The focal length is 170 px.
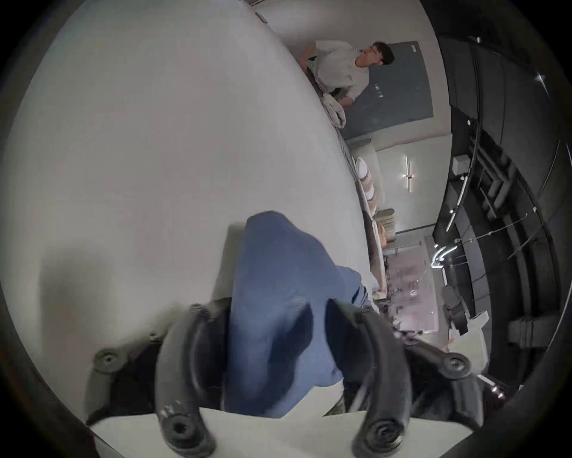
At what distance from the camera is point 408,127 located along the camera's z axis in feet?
7.10

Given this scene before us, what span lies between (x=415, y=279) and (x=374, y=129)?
5.86 m

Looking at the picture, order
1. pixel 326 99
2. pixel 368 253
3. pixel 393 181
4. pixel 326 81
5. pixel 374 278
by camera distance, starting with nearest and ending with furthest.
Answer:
1. pixel 326 99
2. pixel 326 81
3. pixel 368 253
4. pixel 374 278
5. pixel 393 181

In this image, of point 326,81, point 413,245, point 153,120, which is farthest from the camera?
point 413,245

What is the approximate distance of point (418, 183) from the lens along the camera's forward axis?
10.387 feet

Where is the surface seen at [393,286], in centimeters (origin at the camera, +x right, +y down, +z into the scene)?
(448.5, 243.3, 597.2)

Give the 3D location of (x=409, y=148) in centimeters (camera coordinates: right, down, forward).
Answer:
(238.5, -156.8, 249.0)

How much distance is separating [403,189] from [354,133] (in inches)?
78.14

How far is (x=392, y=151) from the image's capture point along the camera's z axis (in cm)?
265.3

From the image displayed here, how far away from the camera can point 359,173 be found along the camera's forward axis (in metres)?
2.58

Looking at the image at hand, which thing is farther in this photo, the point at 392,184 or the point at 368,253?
the point at 392,184

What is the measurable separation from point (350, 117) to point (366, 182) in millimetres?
1183

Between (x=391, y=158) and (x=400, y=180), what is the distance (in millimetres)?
732

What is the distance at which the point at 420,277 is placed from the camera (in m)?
5.09

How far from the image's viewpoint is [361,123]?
7.705 ft

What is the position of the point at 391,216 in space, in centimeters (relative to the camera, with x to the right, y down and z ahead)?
(290.2, -34.9, 412.2)

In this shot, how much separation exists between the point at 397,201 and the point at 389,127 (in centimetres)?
216.8

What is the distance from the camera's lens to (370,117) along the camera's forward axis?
2.21 metres

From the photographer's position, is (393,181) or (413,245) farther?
(413,245)

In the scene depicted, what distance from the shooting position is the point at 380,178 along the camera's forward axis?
10.144 ft

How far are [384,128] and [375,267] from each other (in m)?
2.37

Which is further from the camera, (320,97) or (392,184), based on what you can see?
(392,184)

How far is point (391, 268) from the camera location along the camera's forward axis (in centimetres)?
629.4
